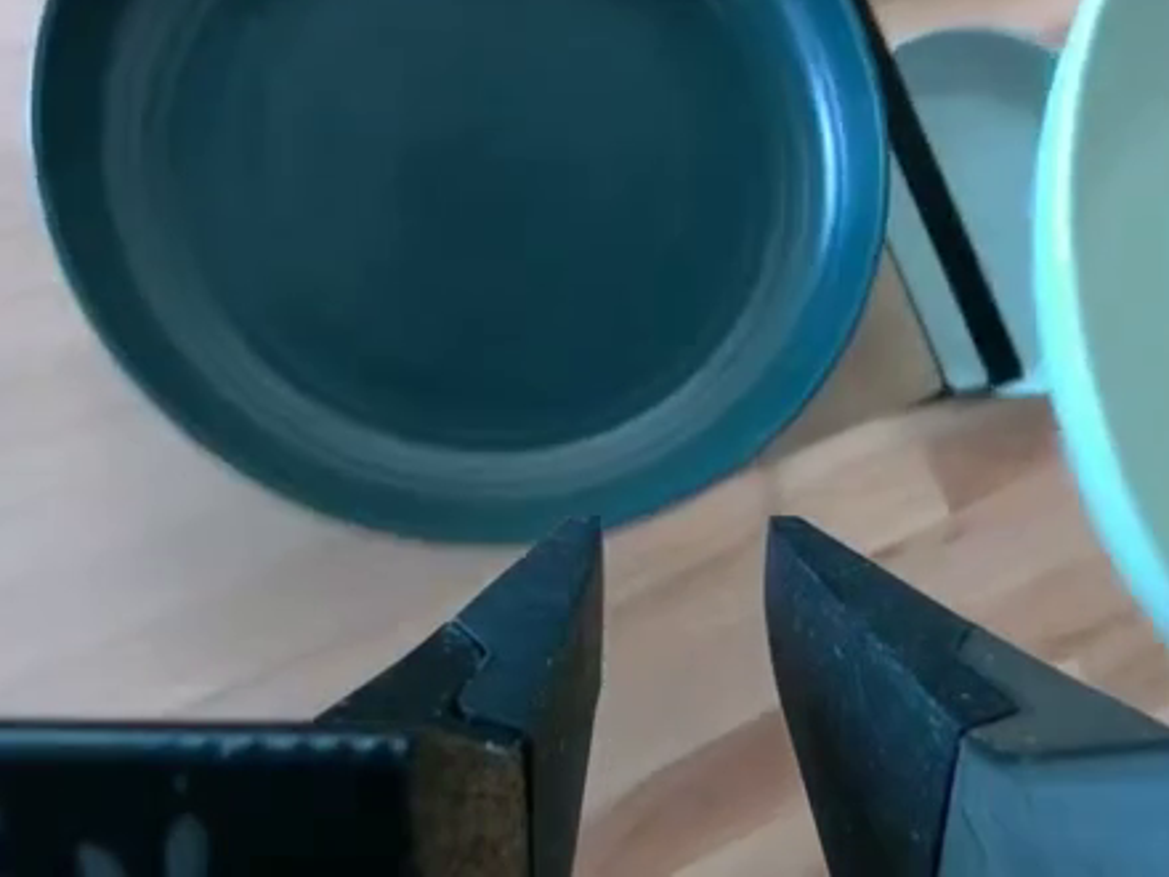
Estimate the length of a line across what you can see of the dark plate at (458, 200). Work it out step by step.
Actual size ≈ 18.9 cm
Edge pixels: (51, 232), (886, 232)
Size in pixels = 886 - 51 = 835 px
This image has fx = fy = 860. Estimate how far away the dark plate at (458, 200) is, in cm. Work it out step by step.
Depth = focal length * actual size / size in pixels = 860 * 18.9 / 835 = 19.5 cm
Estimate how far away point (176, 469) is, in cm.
21.3
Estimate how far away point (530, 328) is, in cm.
21.4
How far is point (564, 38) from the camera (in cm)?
22.4
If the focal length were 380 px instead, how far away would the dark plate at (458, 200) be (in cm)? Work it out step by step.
Depth = focal length * actual size / size in pixels = 380 * 18.9 / 835 = 8.6 cm
